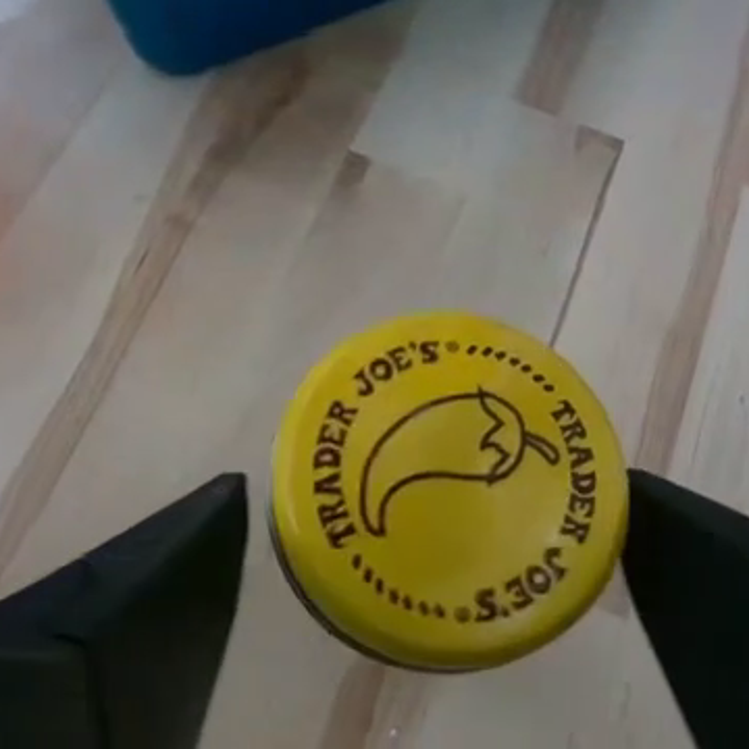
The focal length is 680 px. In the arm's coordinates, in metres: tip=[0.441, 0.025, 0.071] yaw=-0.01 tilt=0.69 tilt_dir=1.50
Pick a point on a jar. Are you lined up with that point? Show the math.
Jar: at (448, 489)
Going straight down, the gripper lands at: (432, 498)
Error right in the picture ~ -0.001 m
Error up in the picture ~ -0.003 m
Picture right, in the arm's axes = (cos(yaw), sin(yaw)) = (cos(-0.01), sin(-0.01)) = (1.000, -0.010)
Picture up, in the arm's axes = (-sin(yaw), cos(yaw)) = (0.010, 1.000)
Move = error right * picture right + error up * picture up = -0.001 * (1.000, -0.010) + (-0.003) * (0.010, 1.000) = (-0.001, -0.003) m
New position = tip + move = (0.441, 0.025) + (-0.001, -0.003) = (0.440, 0.022) m
Length of the move = sqrt((-0.001)**2 + (-0.003)**2) = 0.003 m
Lined up (within 0.02 m)? 0.003 < 0.02, so yes
